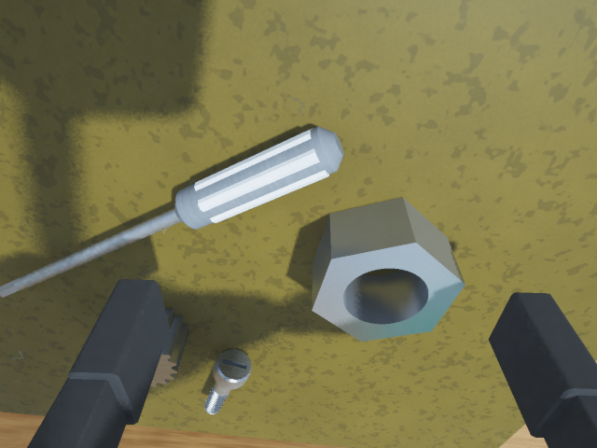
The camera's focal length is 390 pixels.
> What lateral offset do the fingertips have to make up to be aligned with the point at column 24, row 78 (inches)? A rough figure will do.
3 to the left
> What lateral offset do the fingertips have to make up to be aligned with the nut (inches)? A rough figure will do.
1 to the right
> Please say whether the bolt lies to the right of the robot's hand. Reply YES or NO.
NO
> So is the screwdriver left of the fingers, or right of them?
left
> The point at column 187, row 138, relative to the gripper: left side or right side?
left
